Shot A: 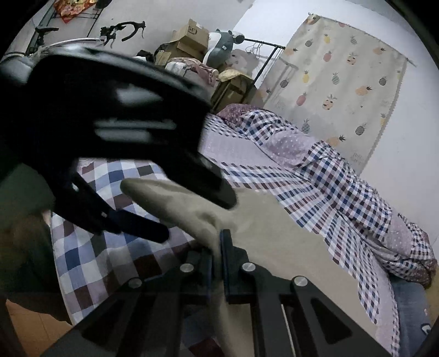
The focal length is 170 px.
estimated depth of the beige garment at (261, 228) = 10 in
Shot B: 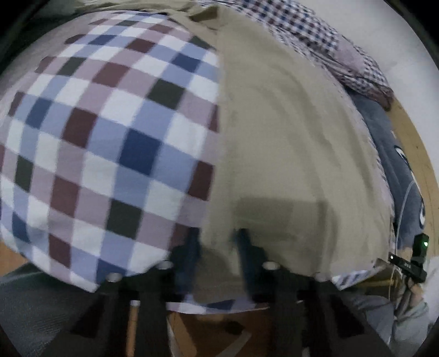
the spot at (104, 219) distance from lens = 3 in
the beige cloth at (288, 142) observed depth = 5 in
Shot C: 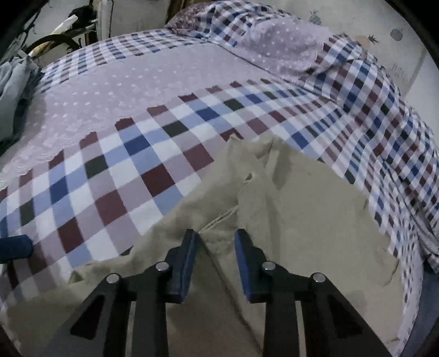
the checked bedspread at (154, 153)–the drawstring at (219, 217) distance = 5 in
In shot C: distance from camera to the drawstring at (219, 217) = 7 in
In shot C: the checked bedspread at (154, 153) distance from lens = 8 in
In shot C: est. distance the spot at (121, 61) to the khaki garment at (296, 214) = 23 in
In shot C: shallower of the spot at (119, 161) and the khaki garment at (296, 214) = the khaki garment at (296, 214)
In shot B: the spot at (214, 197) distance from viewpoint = 4 in
